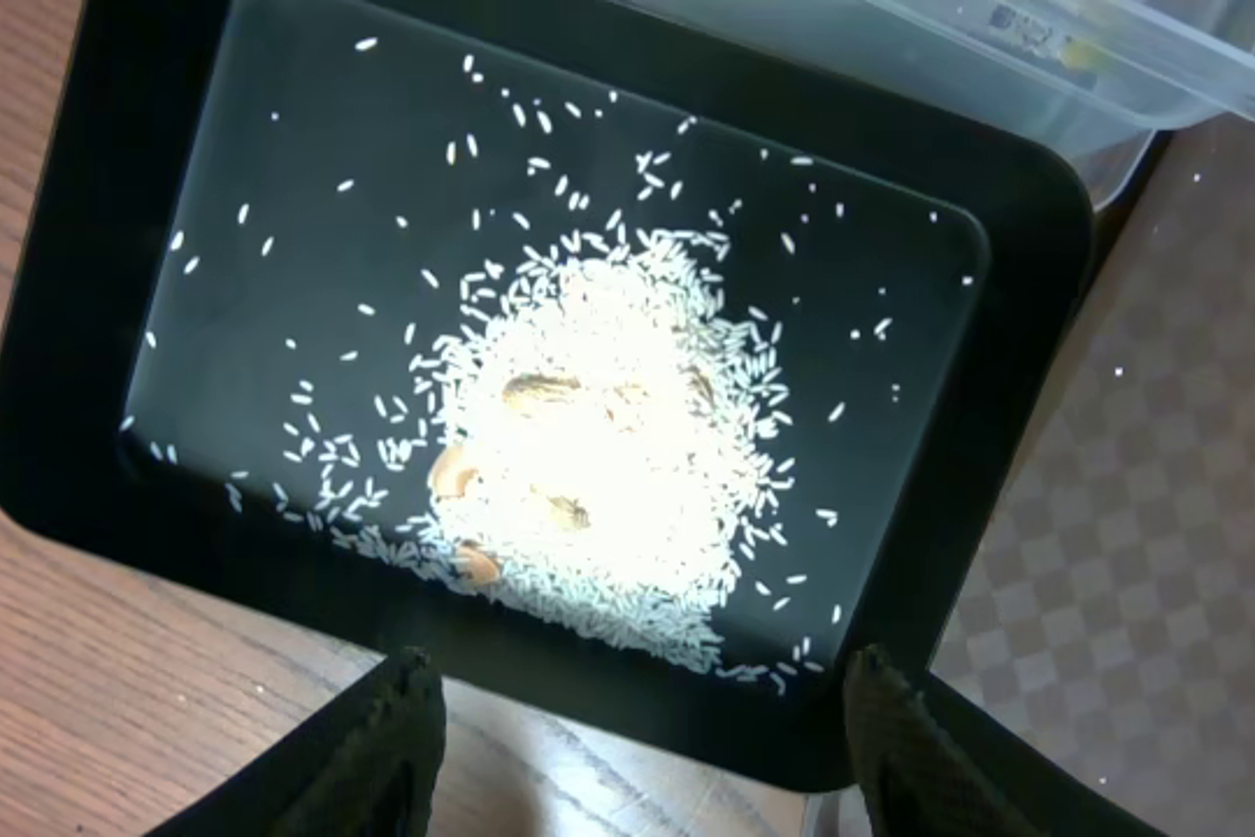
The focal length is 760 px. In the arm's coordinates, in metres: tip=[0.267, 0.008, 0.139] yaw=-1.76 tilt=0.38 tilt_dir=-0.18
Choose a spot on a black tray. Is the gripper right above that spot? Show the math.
Black tray: at (1007, 235)
Spot straight below the gripper: (637, 490)
Error right in the image: about 0.109 m
Error up in the image: about 0.079 m
Image right, in the arm's axes = (cos(yaw), sin(yaw)) = (cos(-1.76), sin(-1.76)) = (-0.188, -0.982)
Image up, in the arm's axes = (-sin(yaw), cos(yaw)) = (0.982, -0.188)
Move = error right * image right + error up * image up = 0.109 * (-0.188, -0.982) + 0.079 * (0.982, -0.188) = (0.057, -0.122) m
Goal = tip + move = (0.267, 0.008) + (0.057, -0.122) = (0.324, -0.114) m
Distance to move = sqrt(0.057^2 + (-0.122)^2) = 0.135 m
Lined up (within 0.02 m)? 0.135 >= 0.02, so no
